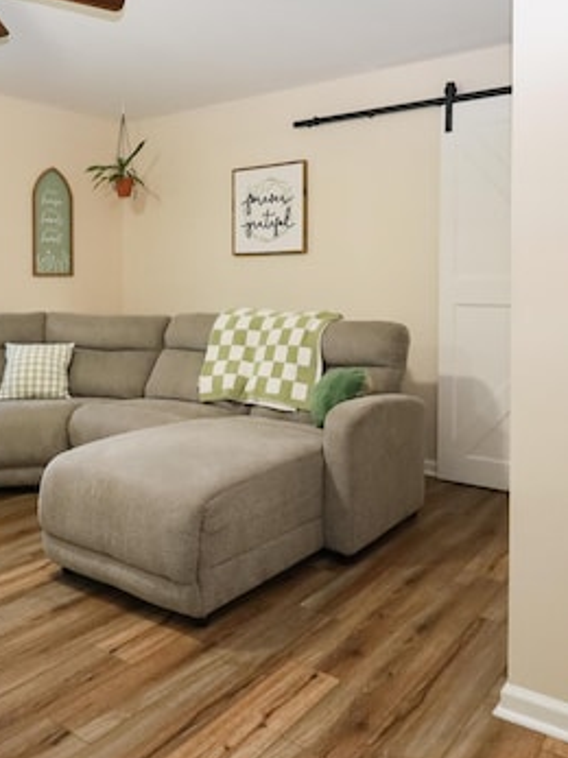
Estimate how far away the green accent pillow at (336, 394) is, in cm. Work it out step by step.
Edge pixels: (308, 413), (364, 370)
True size ≈ 30.7 cm
Size in the image = sqrt((364 - 308)^2 + (413 - 370)^2) = 71 px
Focal length ≈ 680 px
Distance from the camera = focal length * true size / size in the image = 680 * 30.7 / 71 = 294.0 cm
